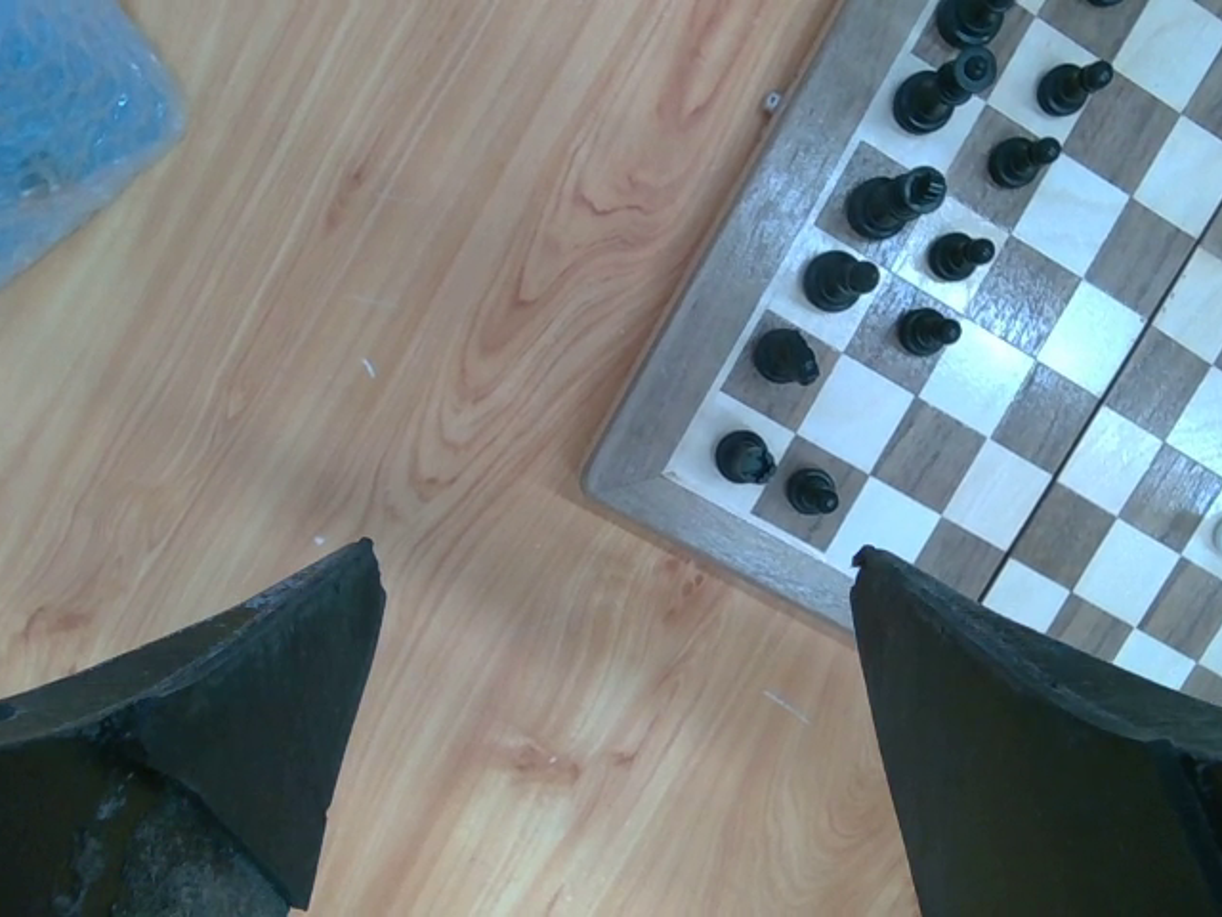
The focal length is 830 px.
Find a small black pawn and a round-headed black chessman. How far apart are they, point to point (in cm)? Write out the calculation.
Small black pawn: pixel (1072, 81), depth ≈ 25.7 cm
Round-headed black chessman: pixel (747, 463), depth ≈ 25.6 cm
Offset across the image ≈ 15.8 cm
Depth offset = 25.7 - 25.6 = 0.1 cm
Straight-line distance = √(offset across the image² + depth offset²) = √(15.8² + 0.1²) = 15.8 cm
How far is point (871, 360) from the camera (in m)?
0.275
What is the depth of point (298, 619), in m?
0.110
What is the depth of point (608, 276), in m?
0.288
